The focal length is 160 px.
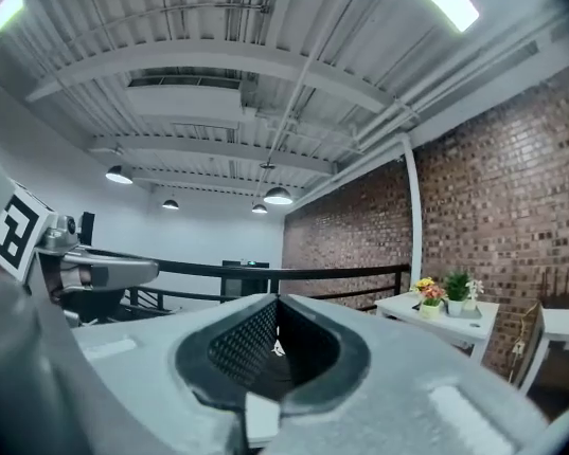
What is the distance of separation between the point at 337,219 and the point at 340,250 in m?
0.626

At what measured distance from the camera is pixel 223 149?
2.623 m

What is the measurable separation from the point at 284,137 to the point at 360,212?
1822 mm

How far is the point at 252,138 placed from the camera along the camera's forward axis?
2.558m

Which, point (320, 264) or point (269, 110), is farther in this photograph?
point (320, 264)

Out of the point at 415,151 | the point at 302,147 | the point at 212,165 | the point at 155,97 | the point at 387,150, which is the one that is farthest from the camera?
the point at 212,165

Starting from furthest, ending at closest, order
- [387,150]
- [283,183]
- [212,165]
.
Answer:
1. [283,183]
2. [212,165]
3. [387,150]

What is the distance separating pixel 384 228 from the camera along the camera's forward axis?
2.061m

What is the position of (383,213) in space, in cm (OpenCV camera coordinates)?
(140.2, -18.6, 208.6)

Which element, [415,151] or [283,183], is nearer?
[415,151]

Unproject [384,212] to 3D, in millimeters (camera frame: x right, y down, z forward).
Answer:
(1409, -199, 2069)

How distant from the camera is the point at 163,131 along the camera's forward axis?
2.185m

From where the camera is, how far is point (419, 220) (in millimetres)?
1429

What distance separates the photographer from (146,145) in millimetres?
2214

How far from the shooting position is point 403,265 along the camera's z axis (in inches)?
63.54

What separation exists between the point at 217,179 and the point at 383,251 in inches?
170.86

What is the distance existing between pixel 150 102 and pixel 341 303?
4.161 meters

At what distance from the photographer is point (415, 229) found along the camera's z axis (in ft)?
4.788

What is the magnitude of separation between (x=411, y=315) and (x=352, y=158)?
2.899m

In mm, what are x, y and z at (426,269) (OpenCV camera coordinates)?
(1525, 477, 1400)

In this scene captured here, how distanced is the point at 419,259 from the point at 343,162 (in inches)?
96.72

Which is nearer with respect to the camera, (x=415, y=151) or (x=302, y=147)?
(x=415, y=151)

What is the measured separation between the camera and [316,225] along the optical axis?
407.6 centimetres
